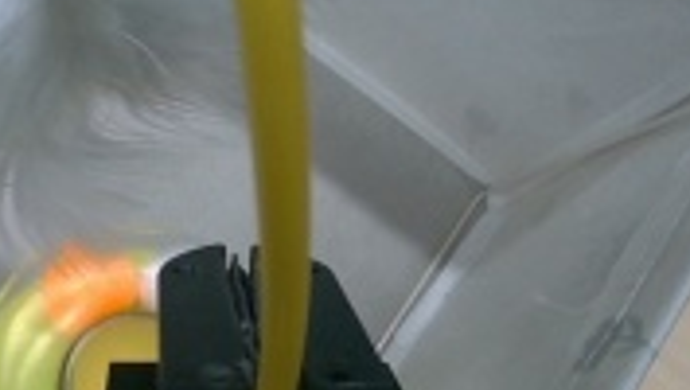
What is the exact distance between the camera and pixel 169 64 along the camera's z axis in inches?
16.19

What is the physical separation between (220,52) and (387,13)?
0.084 meters

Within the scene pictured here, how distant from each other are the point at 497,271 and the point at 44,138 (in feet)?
0.691

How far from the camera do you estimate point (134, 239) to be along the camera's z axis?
0.382 metres

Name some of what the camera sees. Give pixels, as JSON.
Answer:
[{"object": "yellow wand", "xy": [259, 91]}]

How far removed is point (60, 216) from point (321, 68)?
0.484ft

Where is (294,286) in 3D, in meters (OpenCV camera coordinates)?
(-0.004, 0.008, 0.073)

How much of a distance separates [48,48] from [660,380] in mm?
334

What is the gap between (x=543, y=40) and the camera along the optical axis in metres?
0.347

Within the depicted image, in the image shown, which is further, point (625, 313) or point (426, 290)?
point (426, 290)

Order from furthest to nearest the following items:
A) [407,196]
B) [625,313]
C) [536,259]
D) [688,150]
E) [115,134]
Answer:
[407,196], [115,134], [536,259], [688,150], [625,313]

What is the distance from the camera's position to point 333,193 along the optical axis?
415 mm

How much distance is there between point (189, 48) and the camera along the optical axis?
41.6cm

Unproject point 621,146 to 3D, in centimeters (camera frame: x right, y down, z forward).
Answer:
(9.8, -1.7, 33.8)

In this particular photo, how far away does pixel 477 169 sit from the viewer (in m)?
0.433

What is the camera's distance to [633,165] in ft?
1.036

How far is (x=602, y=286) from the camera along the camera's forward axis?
26.6cm
